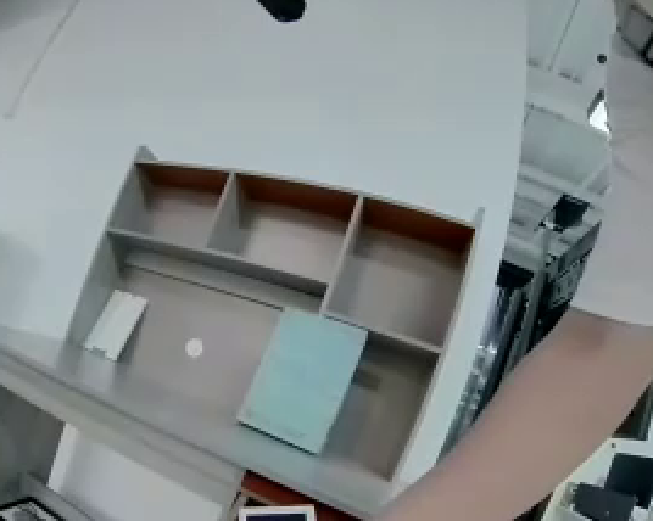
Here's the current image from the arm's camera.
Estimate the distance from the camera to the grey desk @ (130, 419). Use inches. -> Looks like 17.1 inches.
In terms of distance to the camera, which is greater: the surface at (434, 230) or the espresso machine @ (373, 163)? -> I can't find the espresso machine in this picture.
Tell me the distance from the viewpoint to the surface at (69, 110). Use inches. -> Around 50.6 inches.
